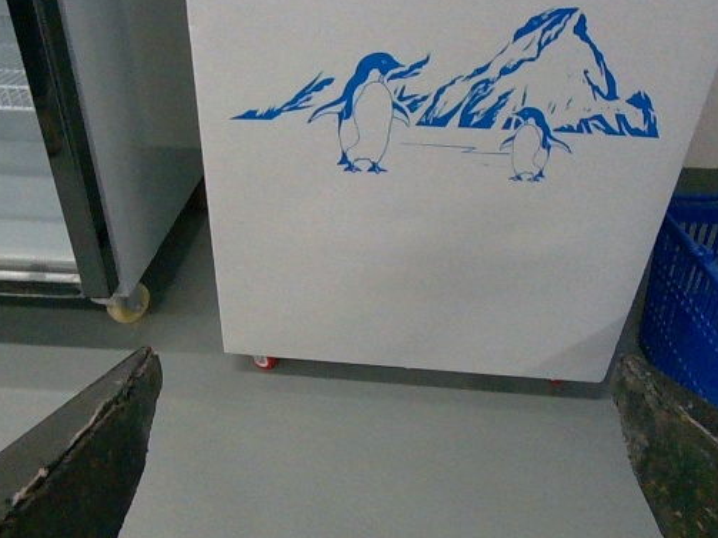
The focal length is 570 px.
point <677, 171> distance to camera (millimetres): 568
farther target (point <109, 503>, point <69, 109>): point <69, 109>
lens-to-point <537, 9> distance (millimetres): 497
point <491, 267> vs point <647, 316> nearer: point <491, 267>
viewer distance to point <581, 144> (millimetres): 558
